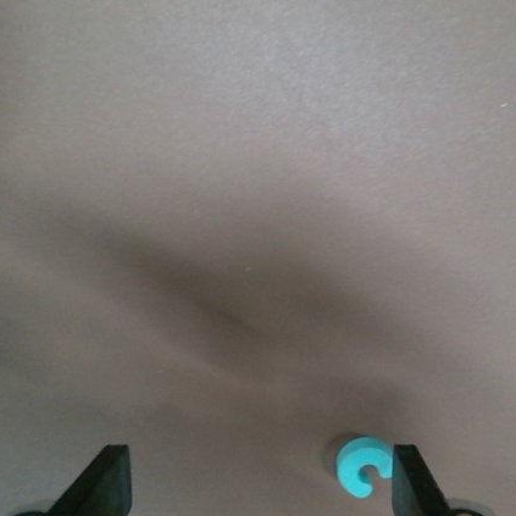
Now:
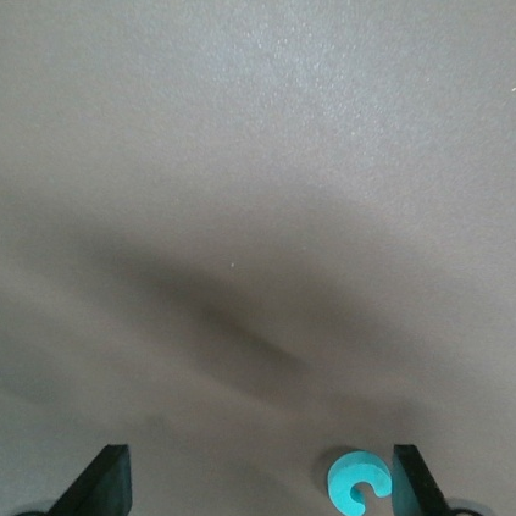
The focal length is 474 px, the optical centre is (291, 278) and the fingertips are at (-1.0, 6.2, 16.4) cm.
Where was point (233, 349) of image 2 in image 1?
[244, 343]
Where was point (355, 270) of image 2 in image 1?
[359, 271]
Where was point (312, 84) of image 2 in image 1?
[319, 103]
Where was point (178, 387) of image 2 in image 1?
[191, 378]
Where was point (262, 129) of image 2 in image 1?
[274, 145]
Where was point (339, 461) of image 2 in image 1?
[347, 446]
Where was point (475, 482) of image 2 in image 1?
[471, 464]
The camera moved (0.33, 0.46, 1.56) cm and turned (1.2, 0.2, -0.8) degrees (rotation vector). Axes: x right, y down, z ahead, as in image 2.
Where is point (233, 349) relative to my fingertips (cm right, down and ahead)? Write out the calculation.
Match in image 1: (244, 343)
Lens distortion: small
With the camera's turn undone = (244, 343) rotated by (-1.2, -0.2, 0.8) degrees = (241, 352)
Disparity in x = 241 - 233 = 8 px, too small to triangulate
Estimated depth ≈ 17.5 cm
Right of the camera = (x - centre x) × depth / focal length = (233 - 291) × 17.5 / 474 = -2.1 cm
Down from the camera = (y - centre y) × depth / focal length = (349 - 278) × 17.5 / 474 = 2.6 cm
Offset = (right, down, depth) - fingertips = (-2.1, 2.6, 17.5) - (-1.0, 6.2, 16.4) = (-1.1, -3.6, 1.1) cm
Between the fingers? no
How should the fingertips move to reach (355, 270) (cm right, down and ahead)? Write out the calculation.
Match in image 1: (359, 271)
Lens distortion: small
With the camera's turn undone = (359, 271) rotated by (-1.2, -0.2, 0.8) degrees = (357, 282)
Disparity in y = 282 - 270 = 12 px
Pixels from centre = 282 - 278 = 4 px
Depth = (focal length × move down - pixels from centre × move ahead) / disparity = (474 × 0.46 - 4 × 1.56) / 12 = (218.04 - 6.24) / 12 = 211.8 / 12 = 17.7 cm
Right of the camera = (x - centre x) × depth / focal length = (355 - 291) × 17.7 / 474 = 2.4 cm
Down from the camera = (y - centre y) × depth / focal length = (270 - 278) × 17.7 / 474 = -0.3 cm
Offset = (right, down, depth) - fingertips = (2.4, -0.3, 17.7) - (-1.0, 6.2, 16.4) = (3.4, -6.5, 1.3) cm
Between the fingers? no
